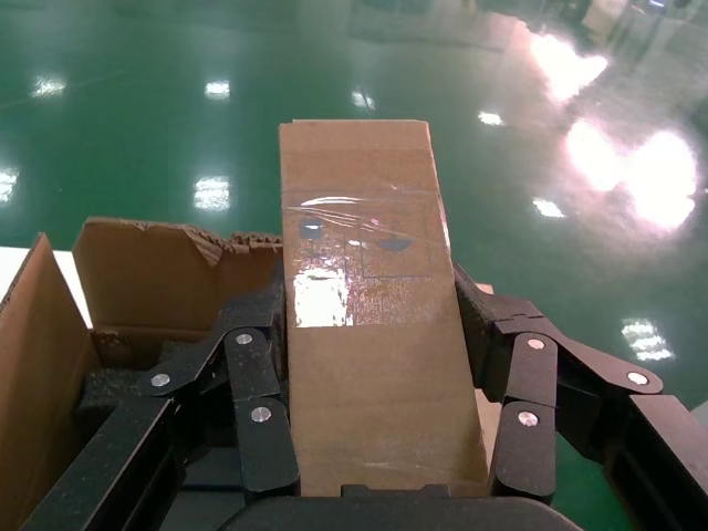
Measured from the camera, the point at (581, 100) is 2.68 m away.
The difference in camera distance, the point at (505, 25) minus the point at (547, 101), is 0.48 m.
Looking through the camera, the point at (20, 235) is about 1.38 m away.
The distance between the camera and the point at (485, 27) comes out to 2.98 m.
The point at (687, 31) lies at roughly 3.68 m from the camera.
